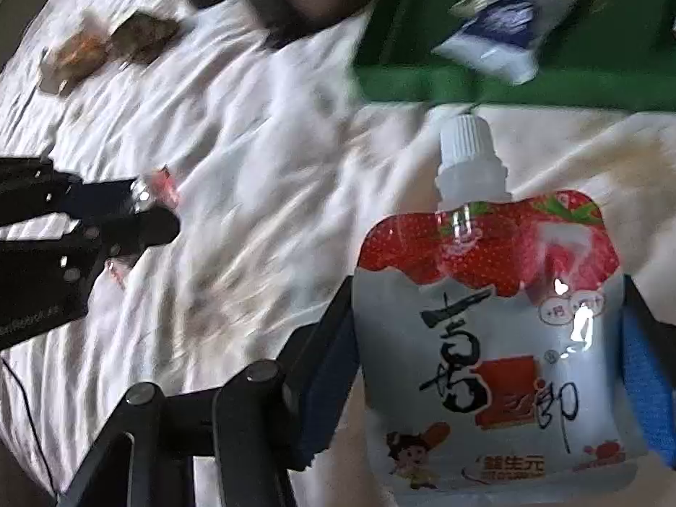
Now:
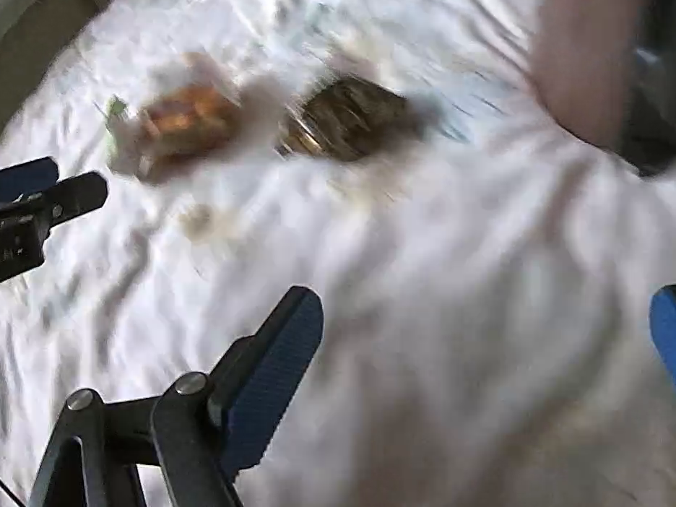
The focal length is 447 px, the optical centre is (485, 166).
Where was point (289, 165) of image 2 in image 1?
[121, 72]
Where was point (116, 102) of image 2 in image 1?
[44, 49]
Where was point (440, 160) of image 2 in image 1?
[173, 56]
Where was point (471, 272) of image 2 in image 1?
[156, 117]
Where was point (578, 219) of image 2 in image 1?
[216, 82]
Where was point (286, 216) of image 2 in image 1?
[109, 103]
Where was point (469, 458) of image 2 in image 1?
hidden
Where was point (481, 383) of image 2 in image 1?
hidden
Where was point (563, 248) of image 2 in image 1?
[200, 99]
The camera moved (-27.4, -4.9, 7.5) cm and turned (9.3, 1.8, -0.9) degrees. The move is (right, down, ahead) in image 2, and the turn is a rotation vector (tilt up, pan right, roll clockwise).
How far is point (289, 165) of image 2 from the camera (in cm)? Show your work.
In image 1: (121, 72)
Lens distortion: too large to triangulate
Depth by eye ≈ 27.9 cm
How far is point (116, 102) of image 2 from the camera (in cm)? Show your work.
In image 1: (44, 49)
Lens distortion: too large to triangulate
Depth by eye ≈ 26.8 cm
